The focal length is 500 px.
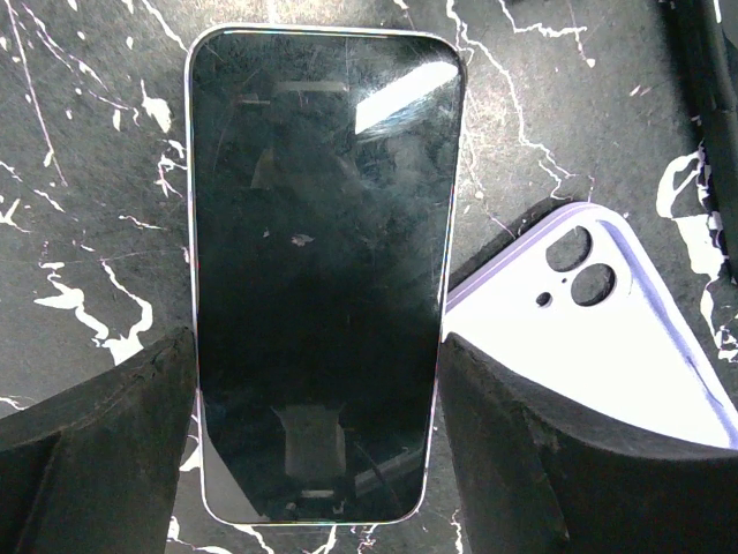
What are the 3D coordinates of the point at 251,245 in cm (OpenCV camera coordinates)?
(-3.2, -0.9, 13.4)

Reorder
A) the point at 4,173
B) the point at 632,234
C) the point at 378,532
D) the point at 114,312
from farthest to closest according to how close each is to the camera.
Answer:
1. the point at 378,532
2. the point at 632,234
3. the point at 114,312
4. the point at 4,173

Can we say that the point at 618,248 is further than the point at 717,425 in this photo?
No

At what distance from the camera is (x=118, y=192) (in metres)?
0.132

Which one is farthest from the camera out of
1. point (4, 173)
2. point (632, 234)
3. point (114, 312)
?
point (632, 234)

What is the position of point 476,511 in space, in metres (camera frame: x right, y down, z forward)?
(0.024, 0.053, 0.113)

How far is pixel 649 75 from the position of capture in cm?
15.3

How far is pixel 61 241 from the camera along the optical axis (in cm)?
13.3

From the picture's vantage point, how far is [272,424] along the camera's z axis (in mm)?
149

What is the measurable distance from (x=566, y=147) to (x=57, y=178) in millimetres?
147

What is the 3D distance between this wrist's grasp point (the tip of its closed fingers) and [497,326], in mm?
66

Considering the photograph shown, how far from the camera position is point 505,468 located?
9.6 cm

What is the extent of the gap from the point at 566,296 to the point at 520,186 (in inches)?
1.76

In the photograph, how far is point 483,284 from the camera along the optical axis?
0.167 metres

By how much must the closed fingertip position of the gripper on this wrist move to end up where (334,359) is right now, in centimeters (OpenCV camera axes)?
(0.5, 0.5, -0.3)

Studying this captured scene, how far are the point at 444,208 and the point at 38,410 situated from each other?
0.106m

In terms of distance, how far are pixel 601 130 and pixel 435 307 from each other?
7.4 centimetres

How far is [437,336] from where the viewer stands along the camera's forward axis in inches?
5.85

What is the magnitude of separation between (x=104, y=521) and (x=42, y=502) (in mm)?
22

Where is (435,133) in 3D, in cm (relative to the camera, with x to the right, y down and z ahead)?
(1.7, -3.7, 13.2)

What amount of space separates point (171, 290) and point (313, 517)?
85 millimetres

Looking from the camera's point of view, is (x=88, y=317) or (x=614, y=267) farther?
(x=614, y=267)

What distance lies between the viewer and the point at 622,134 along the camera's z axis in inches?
6.25

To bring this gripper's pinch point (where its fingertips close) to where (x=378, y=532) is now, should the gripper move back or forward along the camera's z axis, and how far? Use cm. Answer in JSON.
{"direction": "forward", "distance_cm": 5.6}

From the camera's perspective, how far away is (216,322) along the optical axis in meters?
0.139

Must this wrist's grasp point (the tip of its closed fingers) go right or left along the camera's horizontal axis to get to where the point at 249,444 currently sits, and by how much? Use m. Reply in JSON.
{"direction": "left", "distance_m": 0.021}

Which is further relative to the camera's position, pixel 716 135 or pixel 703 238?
pixel 703 238
